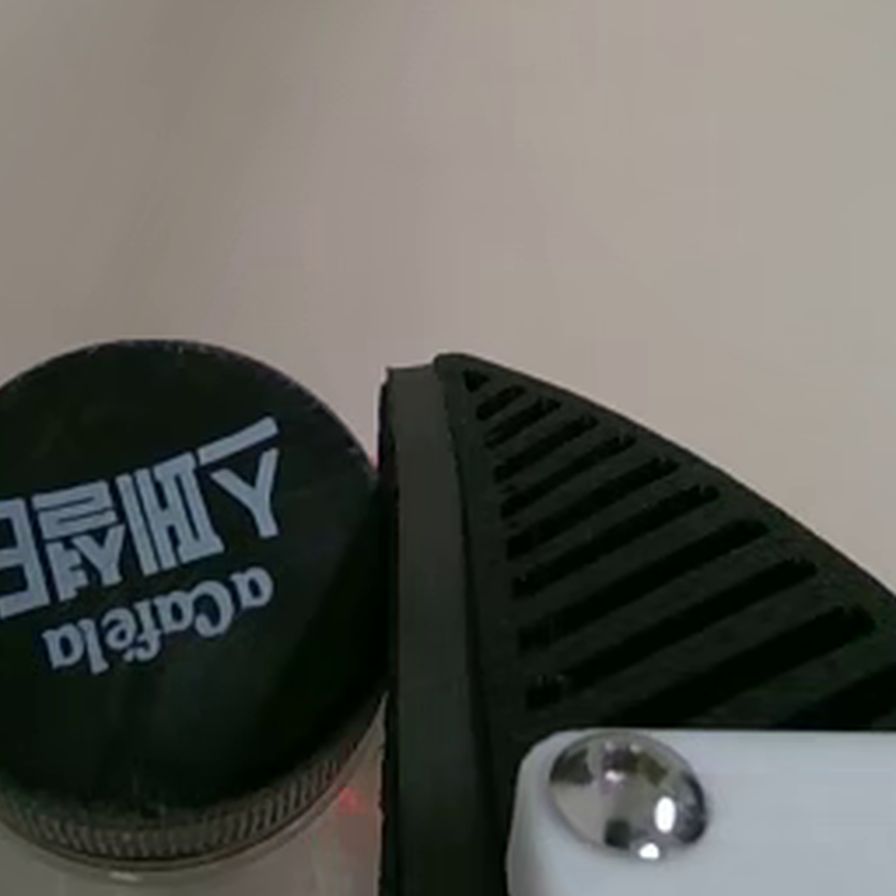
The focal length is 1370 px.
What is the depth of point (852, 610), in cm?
8.7
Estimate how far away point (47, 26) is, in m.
0.40
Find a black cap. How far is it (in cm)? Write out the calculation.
Pixel: (141, 596)
Edges: (141, 344), (141, 859)
Apparent span = 859 - 344 = 515 px
Real span ≈ 4.0 cm
Depth = focal length * real span / apparent span = 1370 * 4.0 / 515 = 10.6 cm
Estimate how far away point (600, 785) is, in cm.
6.8
